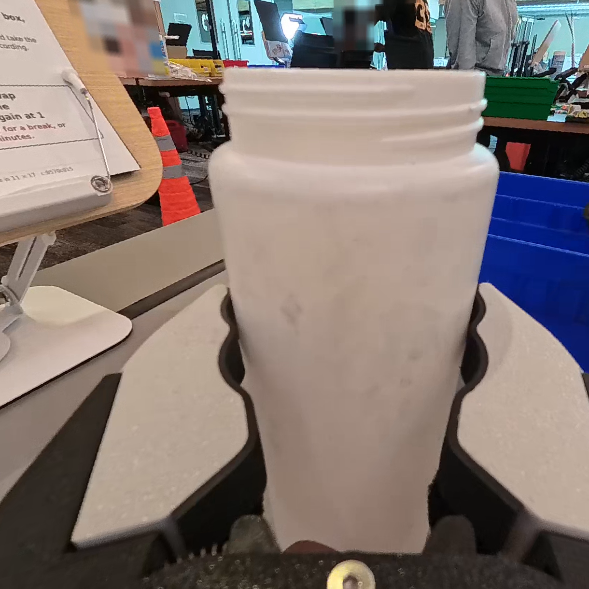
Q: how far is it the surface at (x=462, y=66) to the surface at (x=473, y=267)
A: About 220.0 centimeters, straight-line.
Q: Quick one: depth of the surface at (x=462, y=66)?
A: About 182.9 centimeters from the camera.
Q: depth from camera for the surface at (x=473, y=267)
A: Close to 9.1 centimeters.
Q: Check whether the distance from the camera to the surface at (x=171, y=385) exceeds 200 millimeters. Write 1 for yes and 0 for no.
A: 0
